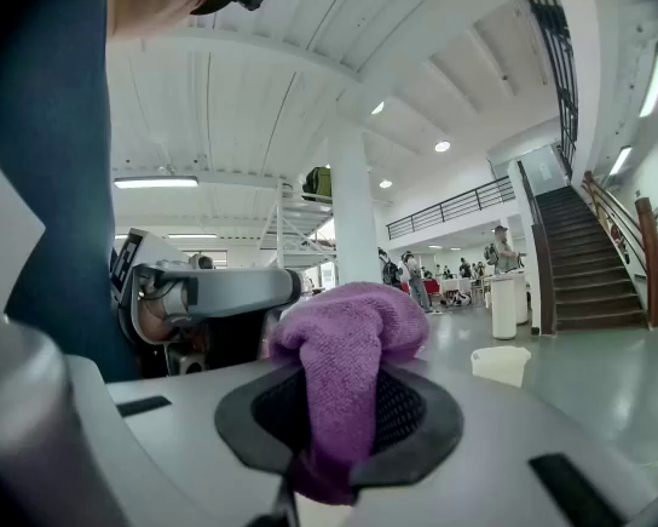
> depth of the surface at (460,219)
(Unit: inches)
221.3
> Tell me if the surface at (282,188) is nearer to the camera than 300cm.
Yes
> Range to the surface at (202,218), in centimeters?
399.3
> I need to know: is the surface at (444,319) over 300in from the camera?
No
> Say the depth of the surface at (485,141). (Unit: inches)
173.0
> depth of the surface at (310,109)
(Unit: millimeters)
1551
